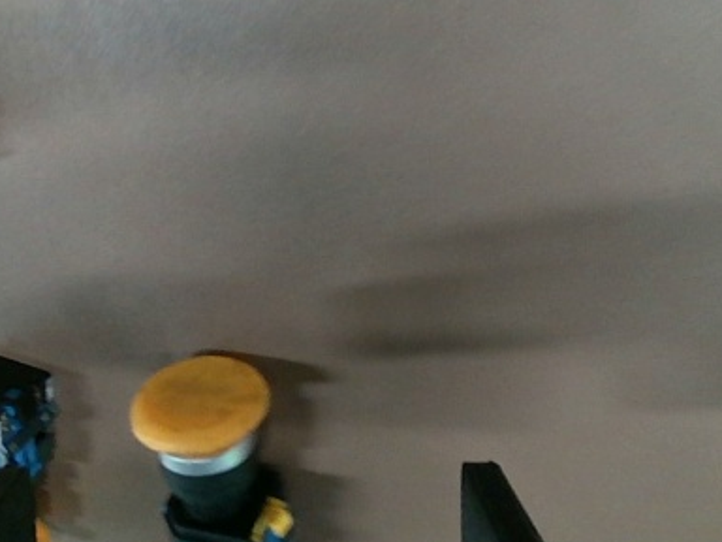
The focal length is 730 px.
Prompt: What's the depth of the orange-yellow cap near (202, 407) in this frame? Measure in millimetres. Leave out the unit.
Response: 198

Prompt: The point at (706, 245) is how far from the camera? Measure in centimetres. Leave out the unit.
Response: 16.9

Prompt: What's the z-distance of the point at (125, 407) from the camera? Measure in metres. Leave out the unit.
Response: 0.242

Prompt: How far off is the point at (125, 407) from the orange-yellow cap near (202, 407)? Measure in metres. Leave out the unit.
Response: 0.057

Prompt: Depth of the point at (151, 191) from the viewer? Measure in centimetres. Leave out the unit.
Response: 20.0

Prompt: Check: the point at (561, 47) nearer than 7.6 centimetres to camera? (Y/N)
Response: N

